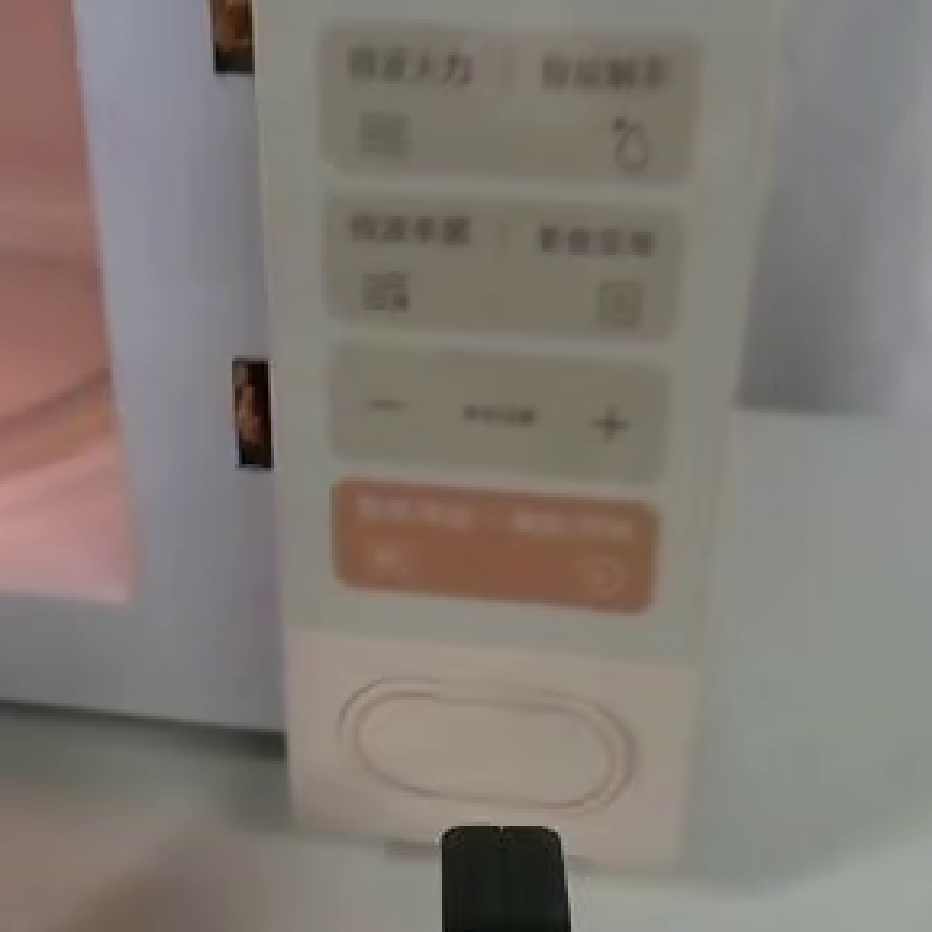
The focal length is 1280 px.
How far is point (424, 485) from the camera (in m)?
0.225
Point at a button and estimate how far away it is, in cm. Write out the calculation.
Position in the image: (585, 420)
Edges: (331, 400), (666, 426)
Span in pixels = sqrt((666 - 331)^2 + (426 - 400)^2) = 336 px
Physical span: about 5.7 cm
Depth = focal length * physical span / span in pixels = 1280 * 5.7 / 336 = 21.7 cm
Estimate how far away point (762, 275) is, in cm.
54.8
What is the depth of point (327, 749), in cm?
25.5
